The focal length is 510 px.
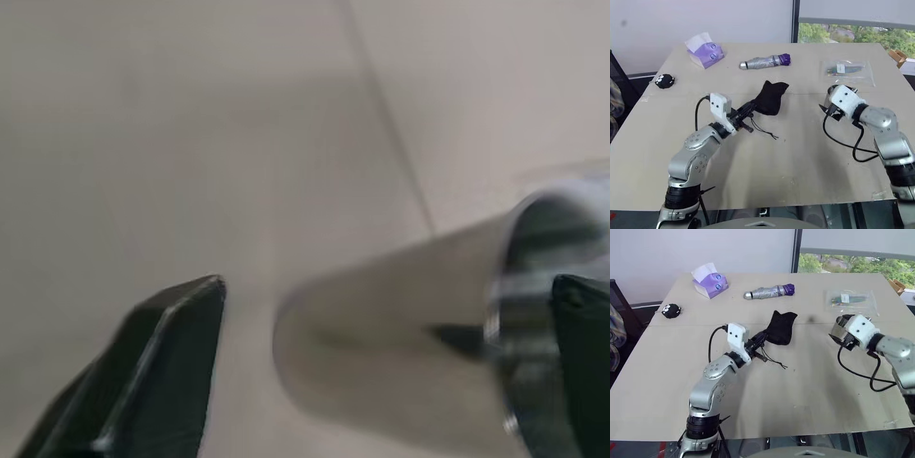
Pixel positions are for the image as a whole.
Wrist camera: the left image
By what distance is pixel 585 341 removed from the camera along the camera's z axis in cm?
8.2

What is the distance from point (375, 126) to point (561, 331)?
0.154 metres

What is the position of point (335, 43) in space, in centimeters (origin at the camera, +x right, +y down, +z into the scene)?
(1.4, -8.3, 22.9)

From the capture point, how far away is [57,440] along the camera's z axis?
5.8 cm

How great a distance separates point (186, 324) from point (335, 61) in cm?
17.6

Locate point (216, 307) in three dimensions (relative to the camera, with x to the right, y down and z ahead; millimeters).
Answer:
(-16, 15, 94)

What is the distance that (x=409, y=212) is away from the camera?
22.7 cm

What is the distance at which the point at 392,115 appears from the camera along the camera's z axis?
0.780 ft

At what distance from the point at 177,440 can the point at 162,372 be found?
12 millimetres

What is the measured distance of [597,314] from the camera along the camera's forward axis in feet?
0.255

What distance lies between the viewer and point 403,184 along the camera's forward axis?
0.754 feet

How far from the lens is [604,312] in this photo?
0.249 feet

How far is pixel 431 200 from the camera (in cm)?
23.8
